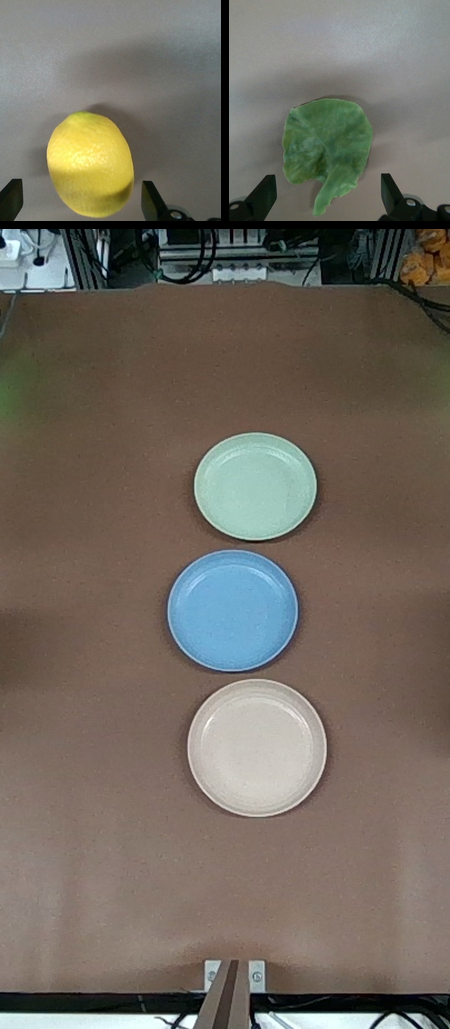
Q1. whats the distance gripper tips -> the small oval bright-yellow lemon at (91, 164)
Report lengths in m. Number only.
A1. 0.053

